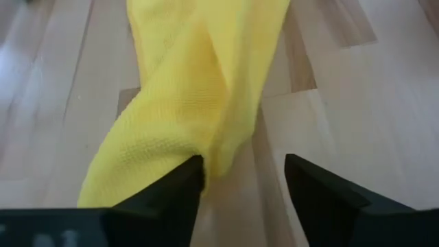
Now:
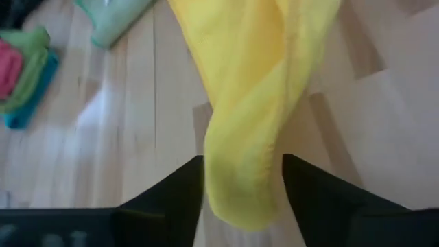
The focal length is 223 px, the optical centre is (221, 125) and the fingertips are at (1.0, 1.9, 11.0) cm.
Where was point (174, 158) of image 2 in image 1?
[83, 141]
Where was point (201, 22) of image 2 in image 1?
[150, 2]
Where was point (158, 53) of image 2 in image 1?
[92, 20]
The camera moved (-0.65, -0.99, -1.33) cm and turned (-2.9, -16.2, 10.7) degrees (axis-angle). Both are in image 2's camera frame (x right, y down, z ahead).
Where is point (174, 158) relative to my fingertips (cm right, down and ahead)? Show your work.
Match in image 1: (83, 141)
Lens distortion: small, but the parallax is too slight for a reliable depth
Estimated depth ≈ 18.1 cm
Right of the camera = (x − centre x) × depth ÷ focal length = (174 − 221) × 18.1 ÷ 223 = -3.8 cm
Down from the camera = (y − centre y) × depth ÷ focal length = (158 − 125) × 18.1 ÷ 223 = 2.7 cm
Offset = (right, down, depth) − fingertips = (-3.8, 2.7, 18.1) − (1.0, 1.9, 11.0) = (-4.8, 0.8, 7.1) cm
Between the fingers? no
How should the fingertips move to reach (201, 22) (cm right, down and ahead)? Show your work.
Match in image 1: (150, 2)
Lens distortion: small
With the camera's turn undone = (150, 2) rotated by (2.9, 16.2, -10.7) degrees = (192, 4)
Parallax in y = 4 − 22 = -18 px
Pixels from centre = 4 − 125 = -121 px
Depth = (focal length × move down − pixels from centre × move ahead) ÷ parallax = (223 × (-0.99) − (-121) × (-1.33)) ÷ (-18) = (-220.77 − 160.93) ÷ (-18) = -381.7 ÷ (-18) = 21.2 cm
Right of the camera = (x − centre x) × depth ÷ focal length = (201 − 221) × 21.2 ÷ 223 = -1.9 cm
Down from the camera = (y − centre y) × depth ÷ focal length = (22 − 125) × 21.2 ÷ 223 = -9.8 cm
Offset = (right, down, depth) − fingertips = (-1.9, -9.8, 21.2) − (1.0, 1.9, 11.0) = (-2.9, -11.7, 10.2) cm
Between the fingers? no
